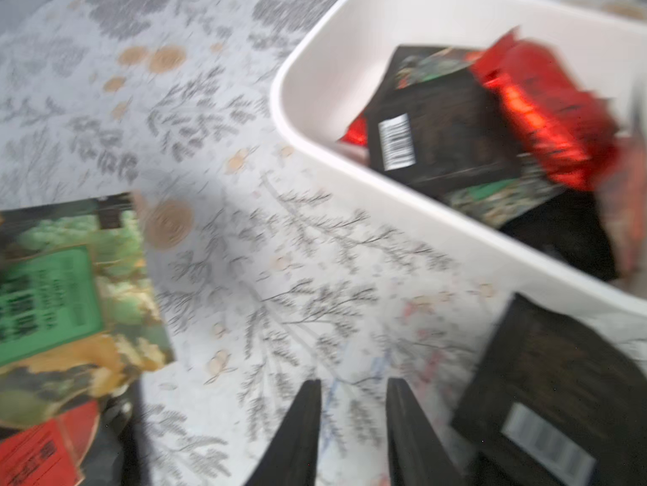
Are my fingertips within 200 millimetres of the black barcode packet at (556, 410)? yes
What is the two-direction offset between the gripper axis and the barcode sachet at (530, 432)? right 8.6 centimetres and down 5.6 centimetres
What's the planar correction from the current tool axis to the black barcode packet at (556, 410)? right 10.1 centimetres and down 5.1 centimetres
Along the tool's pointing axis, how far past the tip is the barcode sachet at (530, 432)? 2.2 centimetres
